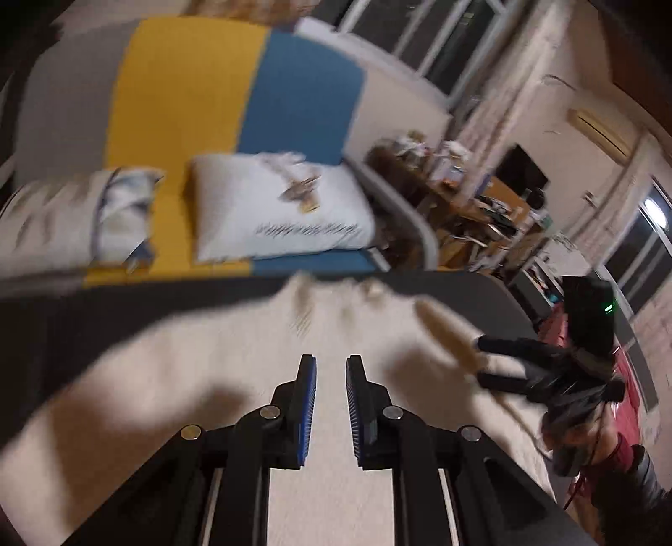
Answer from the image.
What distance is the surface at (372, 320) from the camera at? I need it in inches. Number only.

11.5

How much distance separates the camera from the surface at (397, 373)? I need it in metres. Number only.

0.252

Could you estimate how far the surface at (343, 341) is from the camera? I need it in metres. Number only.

0.255

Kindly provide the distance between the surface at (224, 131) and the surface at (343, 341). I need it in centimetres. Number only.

61.5

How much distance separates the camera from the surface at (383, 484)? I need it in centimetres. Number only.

16.4

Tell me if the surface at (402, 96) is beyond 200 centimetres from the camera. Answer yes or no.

No.

